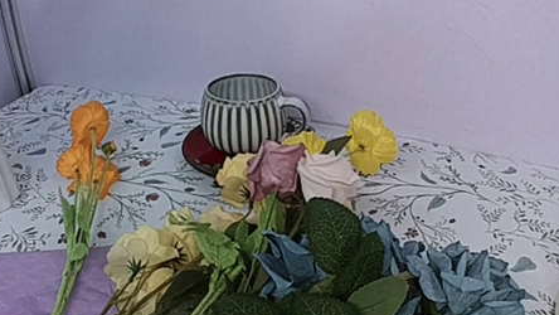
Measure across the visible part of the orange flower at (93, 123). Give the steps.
Actual span ≈ 4.8 cm
Endpoints: (72, 127), (110, 121)
Apparent span = √((110 − 72)² + (127 − 121)²) = 38 px
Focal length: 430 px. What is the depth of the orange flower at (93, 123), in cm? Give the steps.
Depth = focal length × actual span ÷ apparent span = 430 × 4.8 ÷ 38 = 54.3 cm
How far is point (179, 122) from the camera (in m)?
0.610
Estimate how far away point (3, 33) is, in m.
0.758
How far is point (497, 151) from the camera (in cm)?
47.6
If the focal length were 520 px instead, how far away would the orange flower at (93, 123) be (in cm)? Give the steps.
Depth = focal length × actual span ÷ apparent span = 520 × 4.8 ÷ 38 = 65.7 cm
